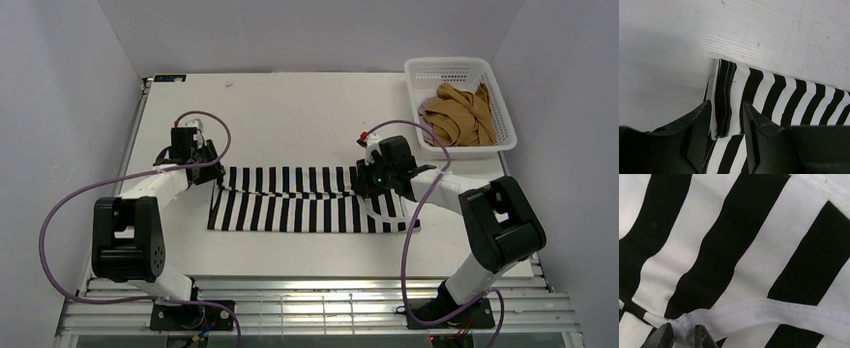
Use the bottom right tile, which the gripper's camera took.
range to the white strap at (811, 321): 14 centimetres
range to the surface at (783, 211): 14 centimetres
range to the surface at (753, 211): 14 centimetres
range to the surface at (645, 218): 15 centimetres
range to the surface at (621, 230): 16 centimetres
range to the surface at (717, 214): 15 centimetres
